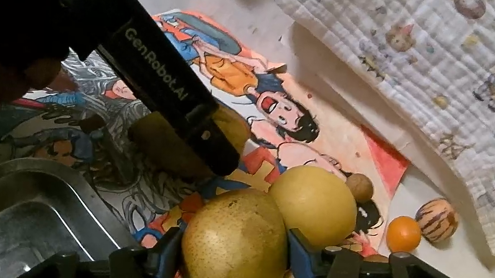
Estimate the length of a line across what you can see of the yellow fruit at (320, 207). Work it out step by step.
Actual size: about 5.9 cm
Opposite edges: (278, 177), (352, 230)
Size in pixels = sqrt((352 - 278)^2 + (230 - 177)^2) = 91 px
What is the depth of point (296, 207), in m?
0.18
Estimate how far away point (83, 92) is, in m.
0.21
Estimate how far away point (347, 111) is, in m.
0.36
